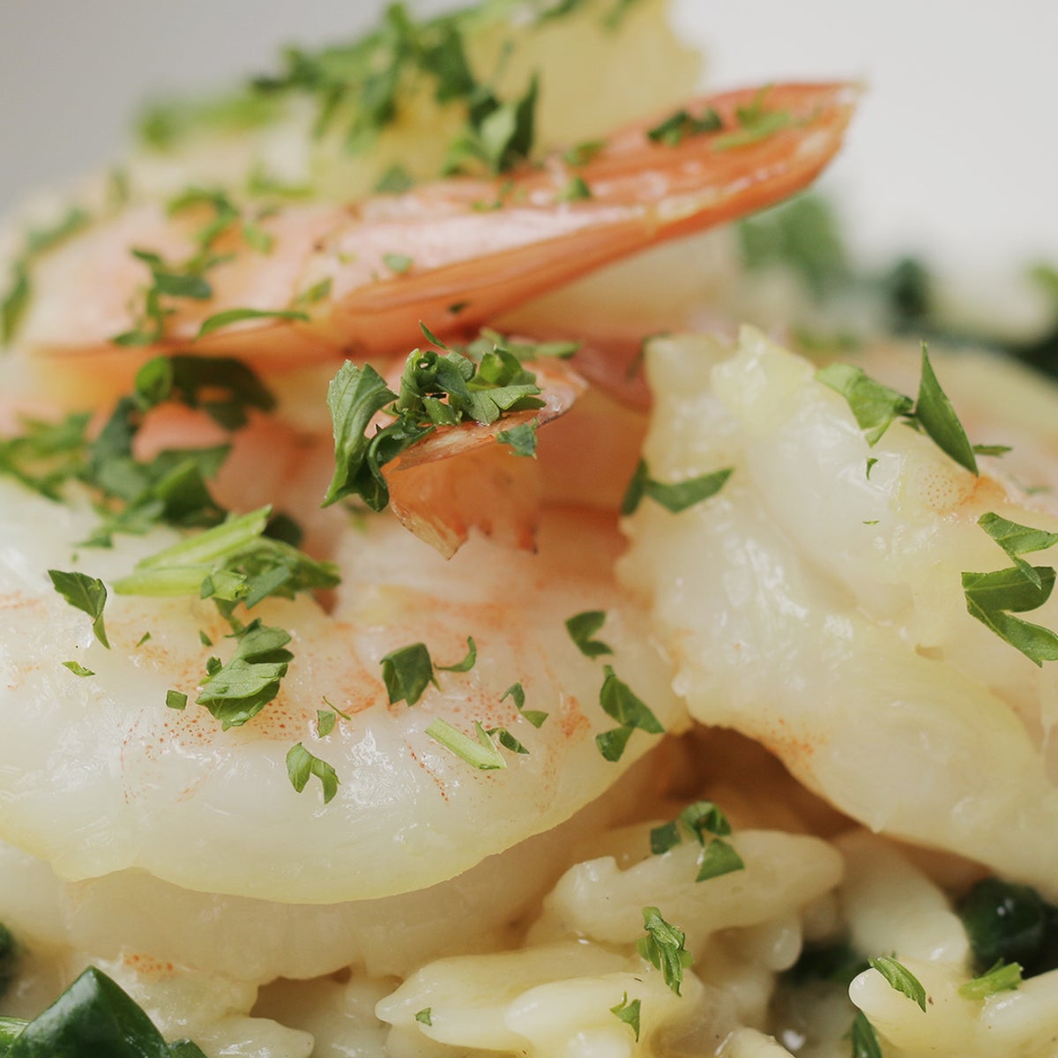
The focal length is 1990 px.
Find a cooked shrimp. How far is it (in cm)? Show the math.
Location: (430, 243)
Opposite edges: (18, 339), (837, 148)
Span in pixels = √((837 − 18)² + (339 − 148)²) = 841 px
True span ≈ 4.2 cm
Depth = focal length × true span / span in pixels = 1990 × 4.2 / 841 = 9.9 cm
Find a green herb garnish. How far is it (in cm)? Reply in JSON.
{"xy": [898, 406], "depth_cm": 9.2}
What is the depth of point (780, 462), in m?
0.094
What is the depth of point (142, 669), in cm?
9.0
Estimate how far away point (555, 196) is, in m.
0.099
